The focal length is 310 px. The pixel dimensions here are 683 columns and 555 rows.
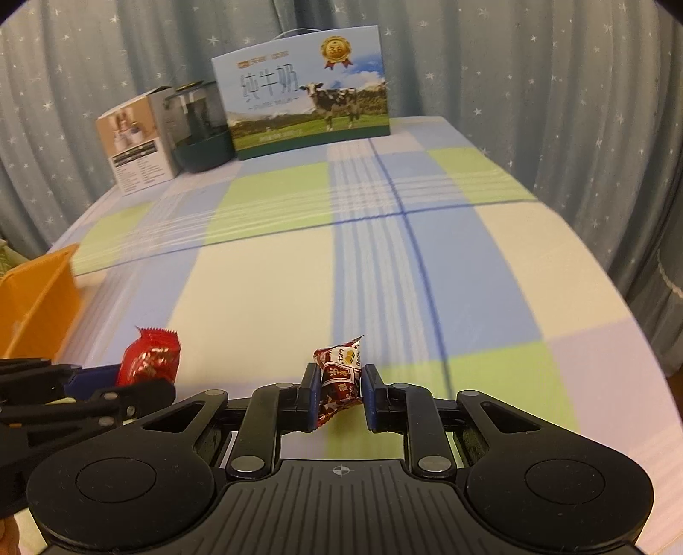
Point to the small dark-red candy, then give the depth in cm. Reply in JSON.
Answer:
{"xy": [340, 376], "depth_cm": 14.2}

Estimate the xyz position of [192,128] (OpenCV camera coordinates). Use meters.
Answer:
(-0.260, -0.293, 0.464)

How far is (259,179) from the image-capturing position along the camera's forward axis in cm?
43.3

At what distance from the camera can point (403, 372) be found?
0.192m

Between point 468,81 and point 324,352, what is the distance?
0.743m

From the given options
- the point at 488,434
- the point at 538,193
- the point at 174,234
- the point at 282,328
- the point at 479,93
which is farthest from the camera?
the point at 538,193

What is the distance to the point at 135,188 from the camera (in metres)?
0.527

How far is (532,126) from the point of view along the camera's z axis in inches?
26.45

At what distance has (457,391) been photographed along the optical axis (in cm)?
17.6

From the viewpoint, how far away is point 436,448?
0.062 meters

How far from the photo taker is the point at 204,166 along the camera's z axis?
0.507 meters

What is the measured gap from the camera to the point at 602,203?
0.730 metres

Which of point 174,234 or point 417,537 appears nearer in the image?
point 417,537

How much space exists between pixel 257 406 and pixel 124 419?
0.094m

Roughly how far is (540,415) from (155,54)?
36.12 inches

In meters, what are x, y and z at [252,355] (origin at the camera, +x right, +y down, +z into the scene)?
(-0.062, 0.042, 0.217)

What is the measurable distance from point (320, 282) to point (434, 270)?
0.307 feet

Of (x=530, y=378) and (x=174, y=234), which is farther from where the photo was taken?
(x=174, y=234)
